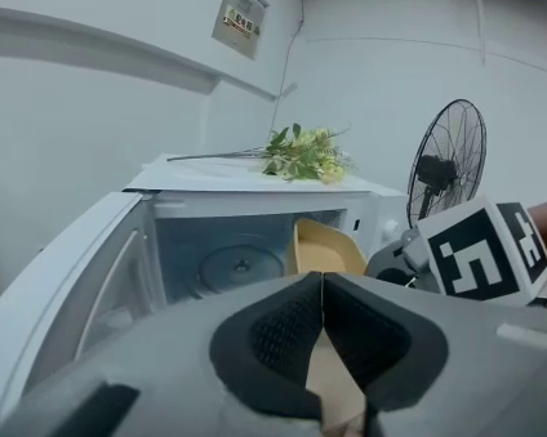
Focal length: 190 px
Query: Between the white microwave seen at x=231, y=191 and pixel x=174, y=178, how far is it? Report lengths in centimeters. Return JSON.
Result: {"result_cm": 7.6}
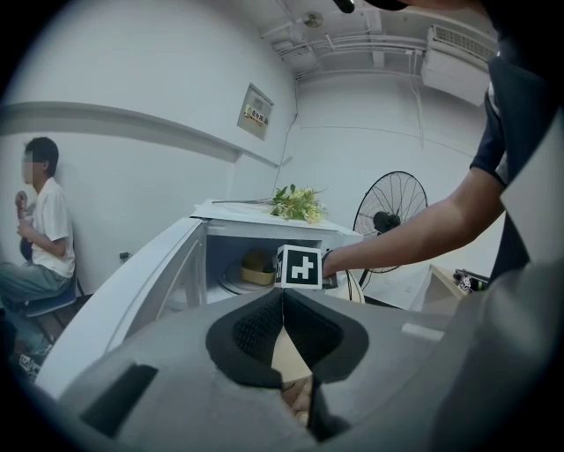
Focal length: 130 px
Query: Between the turntable seen at x=232, y=282 and pixel x=196, y=170, how far is it? Report lengths in centimeters. Return JSON.
Result: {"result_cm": 121.4}
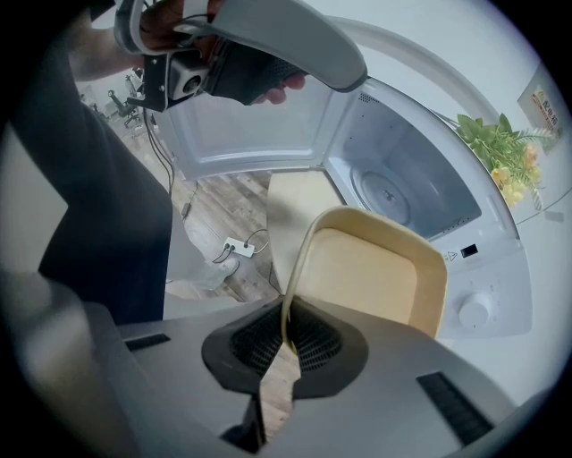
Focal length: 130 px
Query: Between the power strip seen at x=238, y=246 and pixel x=213, y=258, how far is it? Report lengths in centimeters. Return JSON.
Result: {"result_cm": 20.8}
